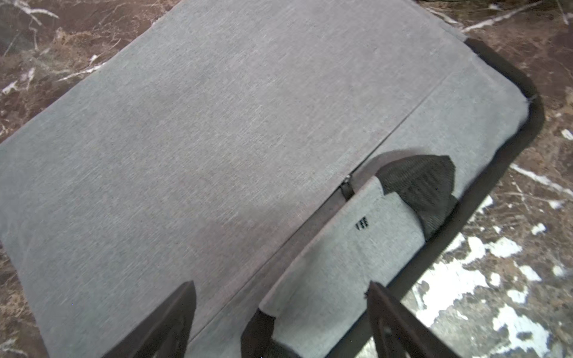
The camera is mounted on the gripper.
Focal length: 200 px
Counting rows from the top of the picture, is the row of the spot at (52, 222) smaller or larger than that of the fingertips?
The row number is smaller for the spot at (52, 222).
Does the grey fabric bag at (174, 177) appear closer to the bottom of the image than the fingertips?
No.
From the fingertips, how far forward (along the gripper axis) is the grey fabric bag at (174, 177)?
That'd be 7.4 cm.
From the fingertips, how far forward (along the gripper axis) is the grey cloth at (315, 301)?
That'd be 2.3 cm.
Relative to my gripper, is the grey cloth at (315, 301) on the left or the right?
Right, that's it.
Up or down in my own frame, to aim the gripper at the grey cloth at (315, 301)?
In gripper coordinates, pointing straight at the grey cloth at (315, 301) requires the gripper to move down.
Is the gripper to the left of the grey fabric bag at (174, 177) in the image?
no
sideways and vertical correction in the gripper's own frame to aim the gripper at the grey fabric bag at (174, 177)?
The gripper should go 8.0 cm left and 2.0 cm up.
